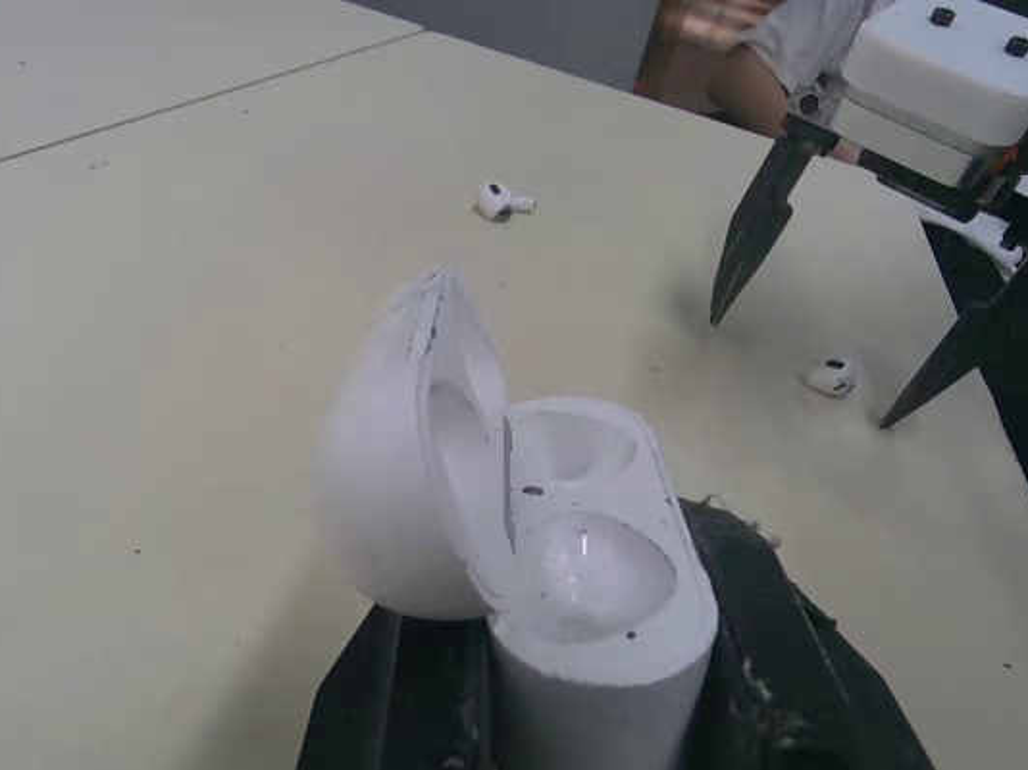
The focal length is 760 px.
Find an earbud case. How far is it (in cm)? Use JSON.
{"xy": [530, 518], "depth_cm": 7.6}
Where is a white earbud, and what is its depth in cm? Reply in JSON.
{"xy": [499, 203], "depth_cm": 33.2}
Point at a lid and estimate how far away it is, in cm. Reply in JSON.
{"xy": [414, 534], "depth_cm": 6.0}
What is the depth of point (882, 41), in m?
0.181
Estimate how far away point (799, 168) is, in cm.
25.6
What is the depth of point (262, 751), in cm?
13.6
